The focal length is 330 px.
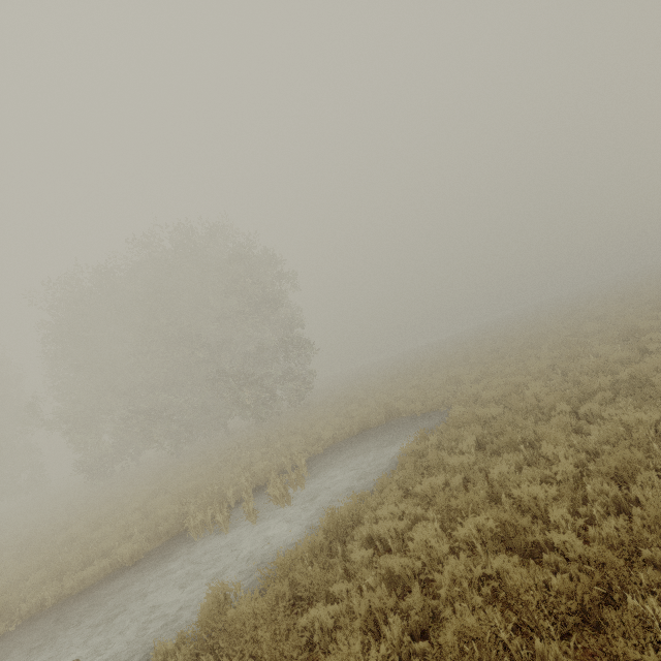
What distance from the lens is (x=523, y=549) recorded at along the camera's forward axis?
183 inches

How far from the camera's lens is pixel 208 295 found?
2695 cm

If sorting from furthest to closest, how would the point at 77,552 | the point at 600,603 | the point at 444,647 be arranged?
the point at 77,552, the point at 600,603, the point at 444,647

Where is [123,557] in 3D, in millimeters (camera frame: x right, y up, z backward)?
(-5918, -6479, -9445)

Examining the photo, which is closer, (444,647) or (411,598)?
(444,647)

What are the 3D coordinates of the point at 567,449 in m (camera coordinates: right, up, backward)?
(4.48, -2.25, -6.24)

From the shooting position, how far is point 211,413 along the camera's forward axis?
83.5ft

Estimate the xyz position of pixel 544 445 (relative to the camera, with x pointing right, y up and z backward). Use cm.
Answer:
(417, -224, -644)

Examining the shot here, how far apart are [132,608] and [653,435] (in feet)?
35.6

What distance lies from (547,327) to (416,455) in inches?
761

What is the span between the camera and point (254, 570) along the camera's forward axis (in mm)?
7043

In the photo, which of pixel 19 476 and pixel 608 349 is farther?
pixel 19 476

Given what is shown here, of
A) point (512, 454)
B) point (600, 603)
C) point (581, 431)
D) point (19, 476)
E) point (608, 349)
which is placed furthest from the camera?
point (19, 476)

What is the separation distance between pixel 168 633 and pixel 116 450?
23.0 m

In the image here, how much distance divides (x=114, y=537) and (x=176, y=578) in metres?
5.54

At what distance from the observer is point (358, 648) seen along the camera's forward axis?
366 centimetres

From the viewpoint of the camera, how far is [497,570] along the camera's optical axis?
14.3 feet

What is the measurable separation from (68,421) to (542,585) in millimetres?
28169

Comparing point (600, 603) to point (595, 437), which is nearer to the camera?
point (600, 603)

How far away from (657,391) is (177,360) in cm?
2365

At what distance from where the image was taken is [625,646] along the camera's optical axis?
2727 mm

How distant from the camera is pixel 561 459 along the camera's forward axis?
19.1 feet
